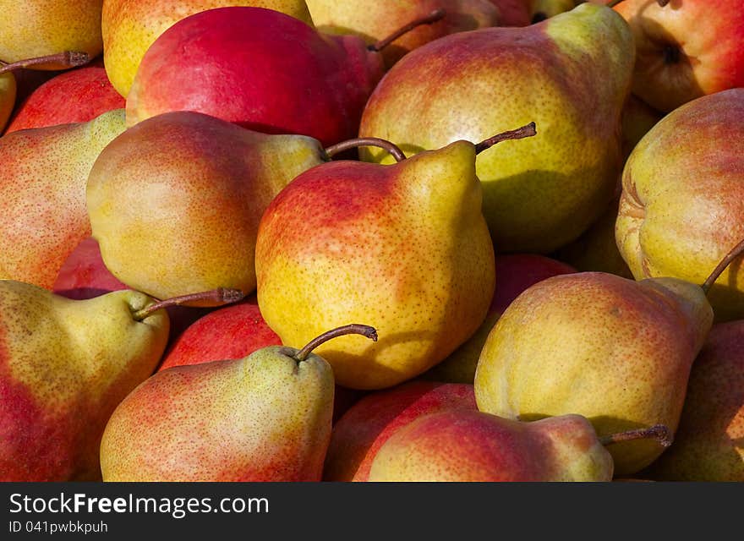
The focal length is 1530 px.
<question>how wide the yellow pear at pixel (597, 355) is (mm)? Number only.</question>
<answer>69</answer>
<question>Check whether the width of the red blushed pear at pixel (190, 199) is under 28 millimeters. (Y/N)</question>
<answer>N</answer>
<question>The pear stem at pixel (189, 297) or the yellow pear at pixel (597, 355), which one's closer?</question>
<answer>yellow pear</answer>
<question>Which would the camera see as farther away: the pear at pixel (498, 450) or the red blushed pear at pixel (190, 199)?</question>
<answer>red blushed pear</answer>
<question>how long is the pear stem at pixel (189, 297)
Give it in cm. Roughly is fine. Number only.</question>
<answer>4</answer>
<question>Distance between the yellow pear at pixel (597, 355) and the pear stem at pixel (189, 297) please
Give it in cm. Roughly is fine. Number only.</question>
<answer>15</answer>
